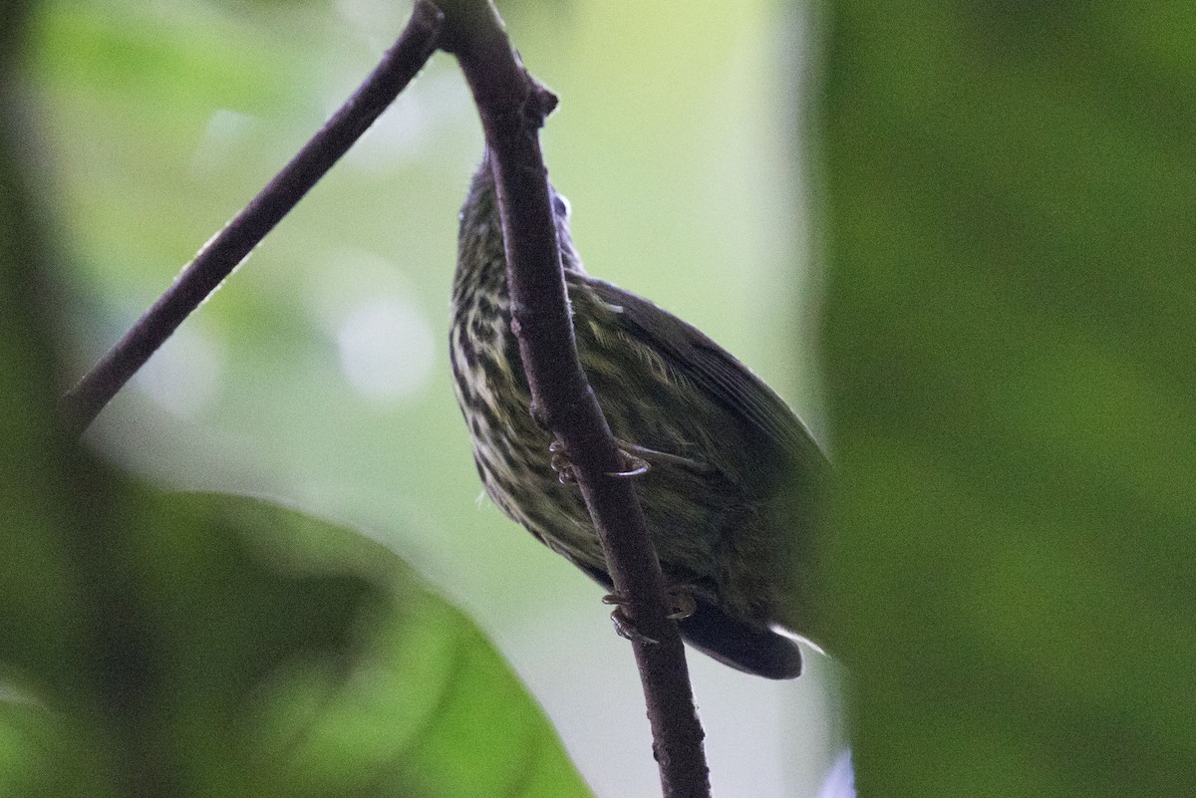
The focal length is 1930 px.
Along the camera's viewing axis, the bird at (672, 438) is 288 mm out.
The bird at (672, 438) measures 40 mm across.
